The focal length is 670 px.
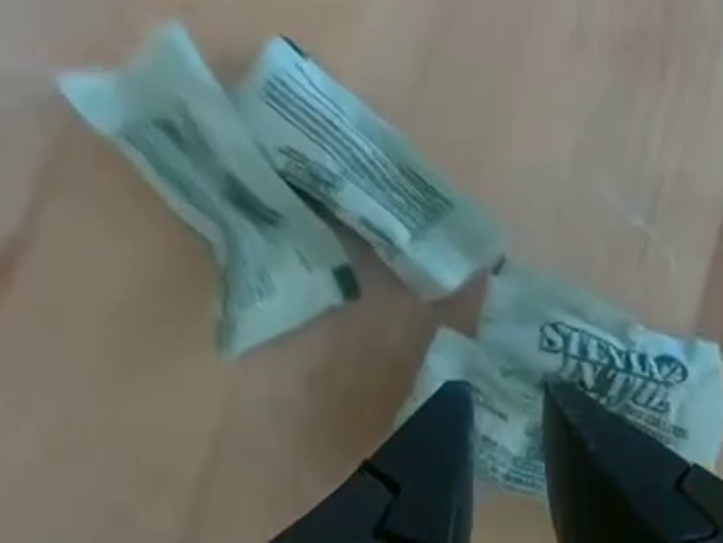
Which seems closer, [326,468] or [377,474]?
[377,474]

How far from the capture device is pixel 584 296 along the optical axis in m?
0.13

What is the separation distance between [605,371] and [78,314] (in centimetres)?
9.9

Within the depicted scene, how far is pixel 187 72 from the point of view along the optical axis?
0.422ft

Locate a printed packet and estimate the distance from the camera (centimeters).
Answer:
[597, 373], 12.1 centimeters

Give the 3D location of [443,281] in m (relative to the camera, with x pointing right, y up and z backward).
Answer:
(0.015, -0.002, -0.122)

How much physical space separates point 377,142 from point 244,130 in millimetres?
24

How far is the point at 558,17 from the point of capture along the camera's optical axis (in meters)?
0.14

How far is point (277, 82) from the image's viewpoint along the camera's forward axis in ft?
0.43

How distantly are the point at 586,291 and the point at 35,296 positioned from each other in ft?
0.35

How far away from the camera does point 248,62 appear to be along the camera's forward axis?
0.457ft

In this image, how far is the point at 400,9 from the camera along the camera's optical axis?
141mm

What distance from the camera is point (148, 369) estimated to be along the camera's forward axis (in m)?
0.13

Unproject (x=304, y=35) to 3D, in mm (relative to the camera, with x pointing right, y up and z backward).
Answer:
(-11, 48, -140)

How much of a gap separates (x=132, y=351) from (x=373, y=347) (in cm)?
4.5

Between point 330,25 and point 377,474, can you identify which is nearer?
point 377,474

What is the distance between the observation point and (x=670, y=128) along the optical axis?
13.8cm
